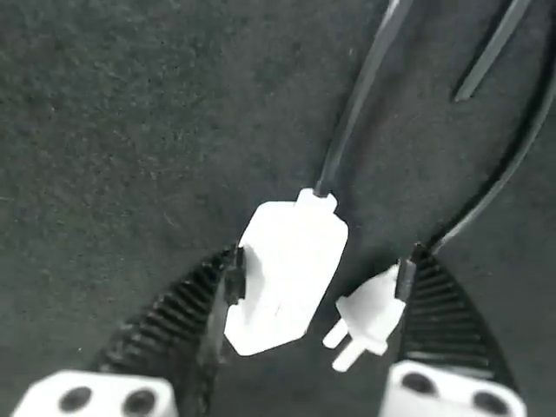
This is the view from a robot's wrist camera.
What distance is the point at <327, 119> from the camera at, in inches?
4.6 inches
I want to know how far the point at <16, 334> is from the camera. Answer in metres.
0.168 metres
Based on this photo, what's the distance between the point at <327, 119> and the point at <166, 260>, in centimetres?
7.7 centimetres
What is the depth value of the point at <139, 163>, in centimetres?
13.1 centimetres
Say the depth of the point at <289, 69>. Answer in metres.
0.112 metres
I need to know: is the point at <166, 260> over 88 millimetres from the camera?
Yep
